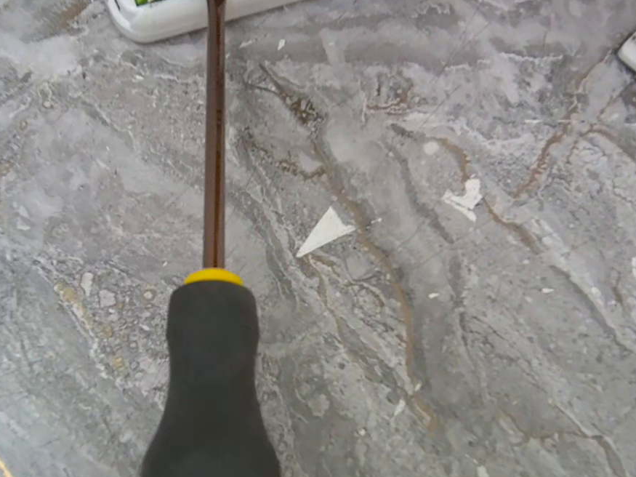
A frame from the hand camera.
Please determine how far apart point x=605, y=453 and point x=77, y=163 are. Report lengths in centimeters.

17.8 cm.

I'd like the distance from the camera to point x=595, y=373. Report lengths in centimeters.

17.1 cm.

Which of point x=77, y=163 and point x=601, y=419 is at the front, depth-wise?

Point x=77, y=163.

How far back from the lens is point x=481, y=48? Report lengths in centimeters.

19.4 cm.

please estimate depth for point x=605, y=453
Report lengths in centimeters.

16.4 cm.

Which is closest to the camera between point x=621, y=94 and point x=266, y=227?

Point x=266, y=227.

